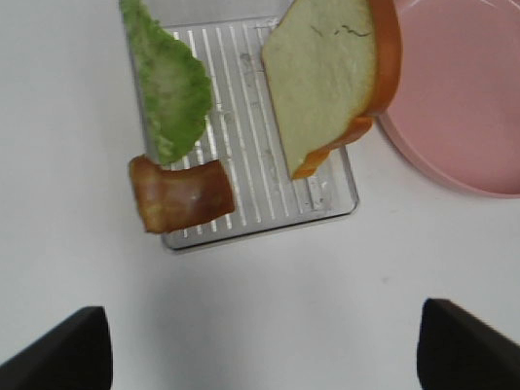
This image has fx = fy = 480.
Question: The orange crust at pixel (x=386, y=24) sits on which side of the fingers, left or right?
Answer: right

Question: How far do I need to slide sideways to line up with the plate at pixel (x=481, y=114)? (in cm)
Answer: 19.1 cm to the right

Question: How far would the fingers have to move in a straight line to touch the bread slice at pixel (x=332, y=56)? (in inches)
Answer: 8.5 in

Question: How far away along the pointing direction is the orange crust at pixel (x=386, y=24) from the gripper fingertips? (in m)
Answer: 0.168 m

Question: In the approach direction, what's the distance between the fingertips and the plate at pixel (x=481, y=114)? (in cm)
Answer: 31.0 cm

